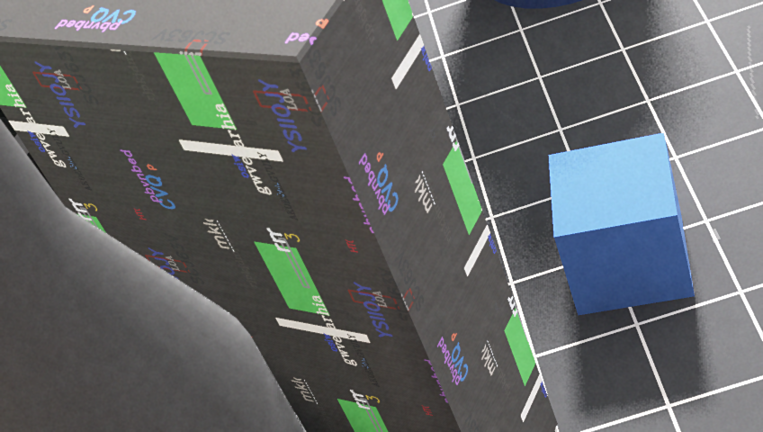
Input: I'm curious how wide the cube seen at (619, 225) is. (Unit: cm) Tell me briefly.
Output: The real width of the cube seen at (619, 225) is roughly 3.4 cm.
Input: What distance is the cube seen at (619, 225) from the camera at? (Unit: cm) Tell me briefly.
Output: From where the picture was taken, the cube seen at (619, 225) is about 36.1 cm away.
